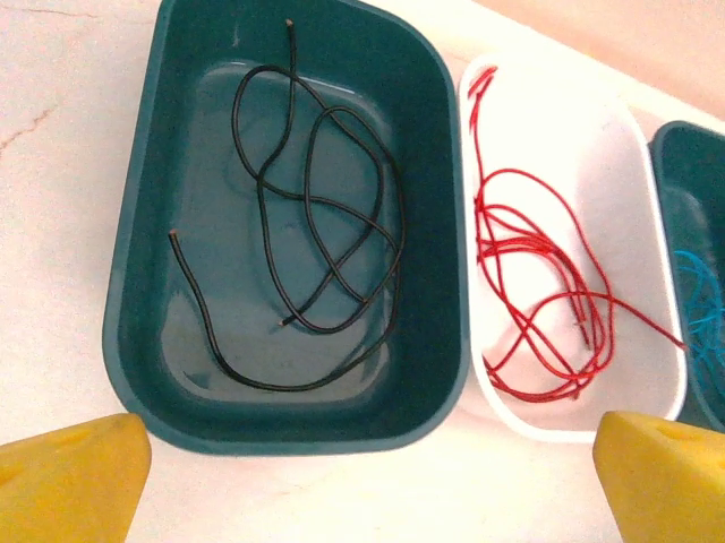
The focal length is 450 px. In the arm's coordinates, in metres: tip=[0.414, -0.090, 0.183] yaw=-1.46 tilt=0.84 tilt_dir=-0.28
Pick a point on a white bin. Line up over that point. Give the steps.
White bin: pixel (634, 204)
Going straight down, the gripper lands at: (261, 425)
Gap right in the image ≈ 0.256 m
Gap up in the image ≈ 0.147 m
Image right, in the arm's axes = (cos(yaw), sin(yaw)) = (cos(-1.46), sin(-1.46)) = (0.111, -0.994)
Image up, in the arm's axes = (-sin(yaw), cos(yaw)) = (0.994, 0.111)
Move = gap right × image right + gap up × image up = 0.256 × (0.111, -0.994) + 0.147 × (0.994, 0.111) = (0.175, -0.238) m
Target = tip + move = (0.414, -0.090) + (0.175, -0.238) = (0.589, -0.328) m
Distance to move = √(0.175² + (-0.238)²) = 0.295 m
Lined up to begin with (within 0.02 m)? 0.295 ≥ 0.02, so no
